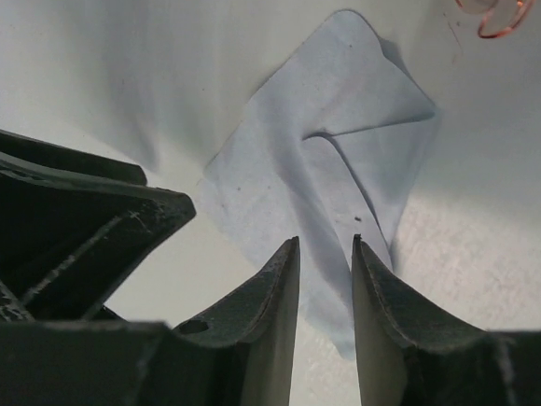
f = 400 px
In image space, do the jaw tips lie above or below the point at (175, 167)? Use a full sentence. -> In the image, the jaw tips are below the point at (175, 167).
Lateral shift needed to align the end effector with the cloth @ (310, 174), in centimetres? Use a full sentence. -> The sideways correction needed to align the end effector with the cloth @ (310, 174) is 0.7 cm to the left.
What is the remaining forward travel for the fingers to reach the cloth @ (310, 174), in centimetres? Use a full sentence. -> Counting only the direction the gripper points, the cloth @ (310, 174) is ahead of the jaw tips by 4.6 cm.
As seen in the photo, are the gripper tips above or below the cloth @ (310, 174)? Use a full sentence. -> The gripper tips appear below the cloth @ (310, 174) in the photo.
